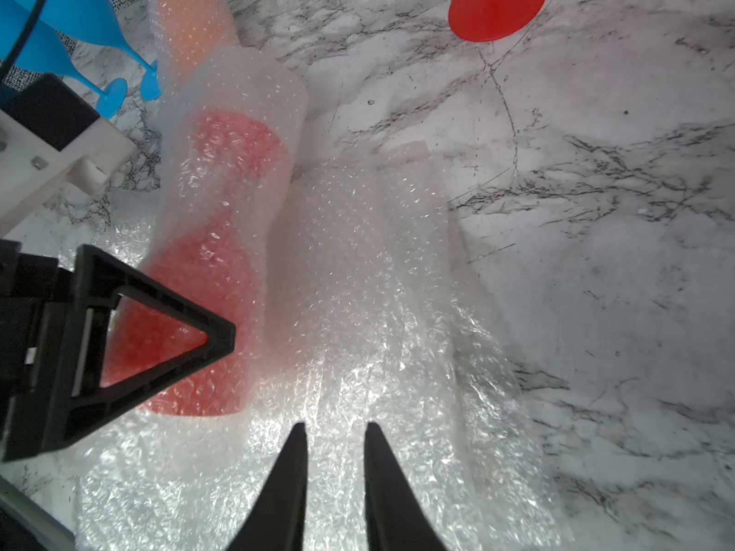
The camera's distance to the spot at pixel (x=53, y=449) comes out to nine centimetres.
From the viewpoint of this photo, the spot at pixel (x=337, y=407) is twenty-three centimetres away.
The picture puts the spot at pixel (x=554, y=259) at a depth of twenty-two centimetres.
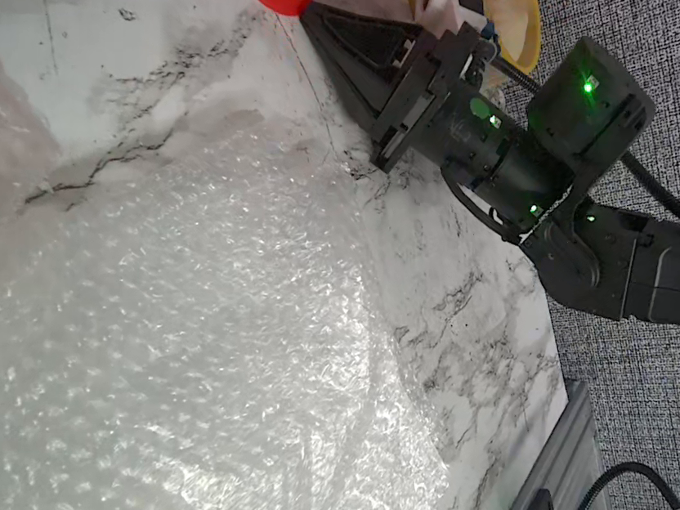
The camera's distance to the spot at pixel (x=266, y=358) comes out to thirty centimetres.
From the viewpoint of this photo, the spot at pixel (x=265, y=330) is thirty centimetres away.
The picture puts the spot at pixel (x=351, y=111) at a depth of thirty-nine centimetres.
